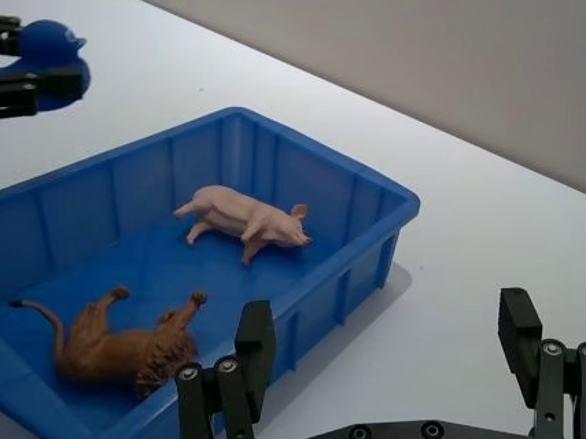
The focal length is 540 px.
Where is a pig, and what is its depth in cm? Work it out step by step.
Position in the image: (223, 209)
Edges: (174, 212), (311, 243)
Size in the image = √((311 − 174)² + (243 − 212)²) = 140 px
Actual size ≈ 9.8 cm
Distance from the camera = focal length × actual size / size in the image = 540 × 9.8 / 140 = 37.8 cm
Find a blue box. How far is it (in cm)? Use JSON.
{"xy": [69, 233], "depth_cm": 34.0}
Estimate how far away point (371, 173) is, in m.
0.381
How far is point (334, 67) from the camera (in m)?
0.678
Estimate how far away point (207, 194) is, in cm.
39.4
